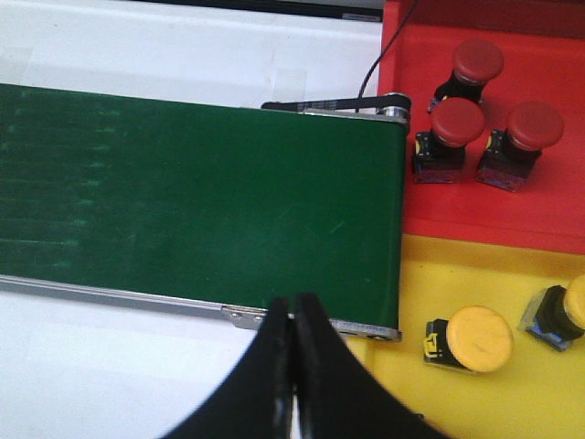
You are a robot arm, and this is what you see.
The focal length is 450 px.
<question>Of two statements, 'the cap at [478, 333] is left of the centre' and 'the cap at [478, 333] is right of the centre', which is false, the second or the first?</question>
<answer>the first</answer>
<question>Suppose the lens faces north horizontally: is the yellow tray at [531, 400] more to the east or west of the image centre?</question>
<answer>east</answer>
